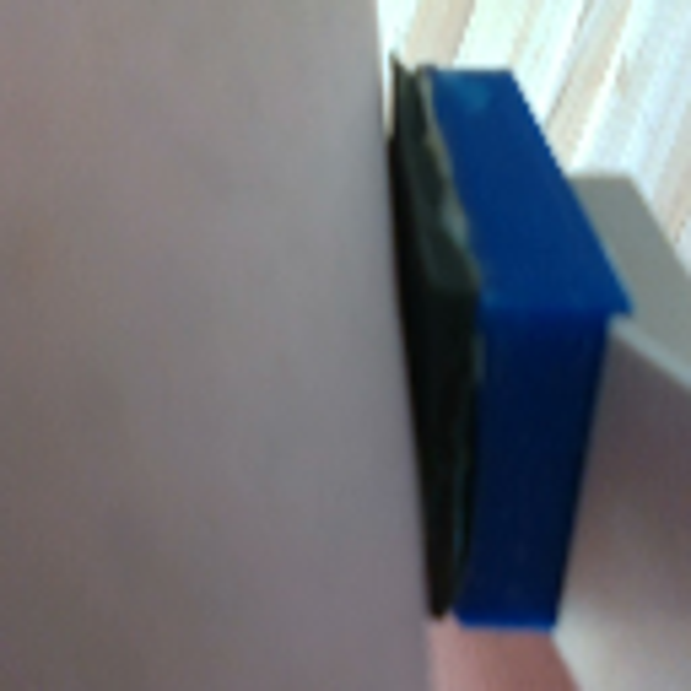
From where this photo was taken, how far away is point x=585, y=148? Approx. 45.6 centimeters
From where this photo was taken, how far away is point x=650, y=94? Approx. 46.1 centimeters
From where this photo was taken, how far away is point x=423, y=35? Approx. 42.0 centimeters
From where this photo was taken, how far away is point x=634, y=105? Approx. 46.0 centimeters
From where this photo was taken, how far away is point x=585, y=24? Approx. 44.4 centimeters
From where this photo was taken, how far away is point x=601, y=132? Approx. 45.7 centimeters
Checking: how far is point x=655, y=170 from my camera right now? Approx. 47.1 centimeters
